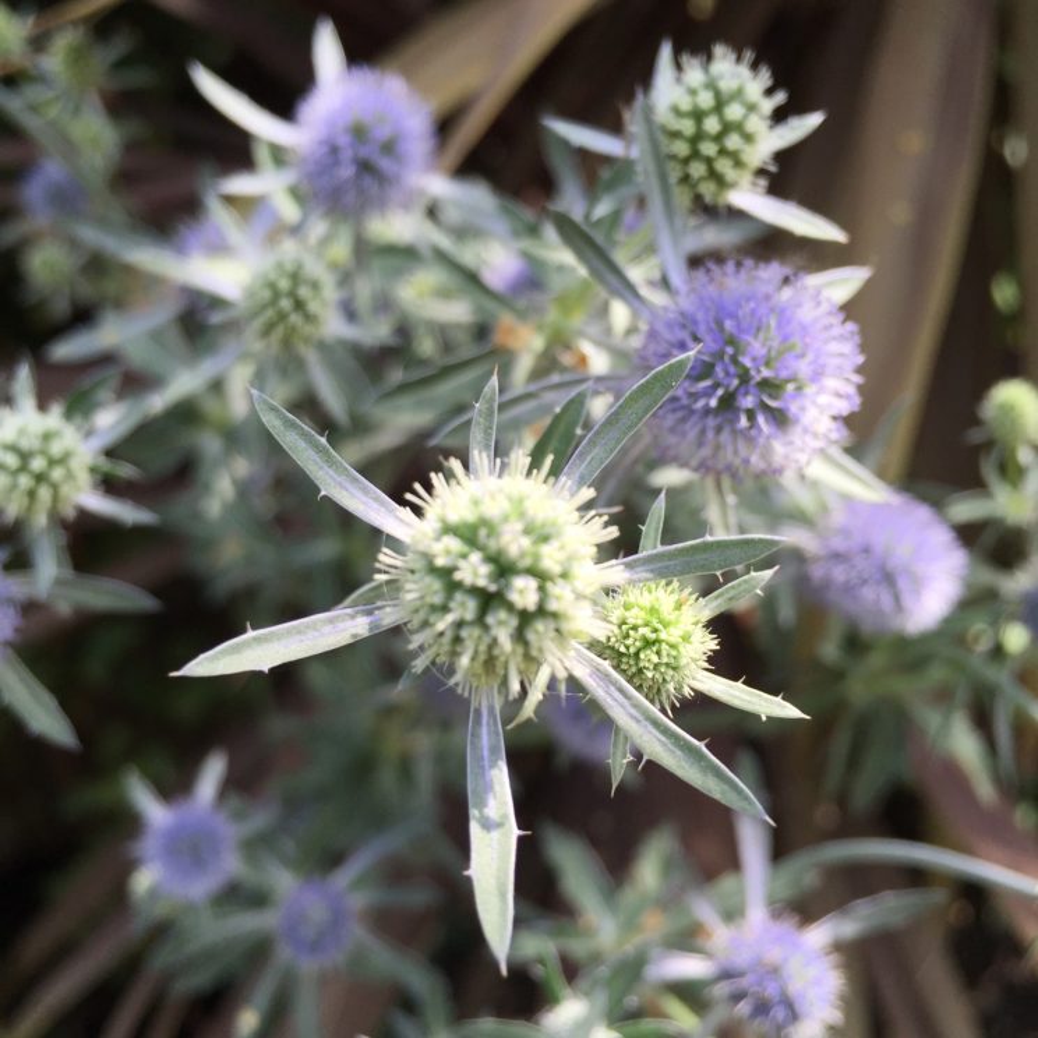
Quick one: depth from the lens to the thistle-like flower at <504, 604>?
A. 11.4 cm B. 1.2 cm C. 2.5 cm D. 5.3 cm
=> A
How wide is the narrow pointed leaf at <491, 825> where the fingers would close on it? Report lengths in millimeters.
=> 3 mm
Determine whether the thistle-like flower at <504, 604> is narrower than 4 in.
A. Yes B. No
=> A
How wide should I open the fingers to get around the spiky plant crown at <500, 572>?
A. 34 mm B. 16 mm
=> B
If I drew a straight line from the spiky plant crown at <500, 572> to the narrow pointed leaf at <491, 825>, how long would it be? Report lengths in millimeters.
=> 18 mm
